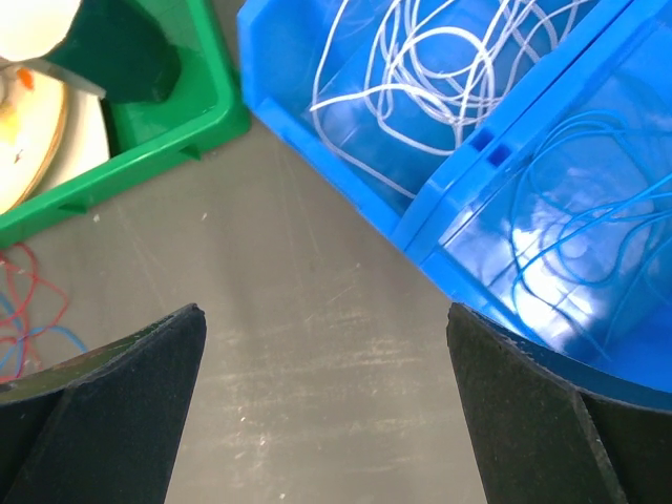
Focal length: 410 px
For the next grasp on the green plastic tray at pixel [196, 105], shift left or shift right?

left

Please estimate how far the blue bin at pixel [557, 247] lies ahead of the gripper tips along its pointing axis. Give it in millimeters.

105

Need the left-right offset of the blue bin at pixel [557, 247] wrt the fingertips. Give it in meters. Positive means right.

+0.157

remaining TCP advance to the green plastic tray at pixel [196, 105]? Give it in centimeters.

24.6

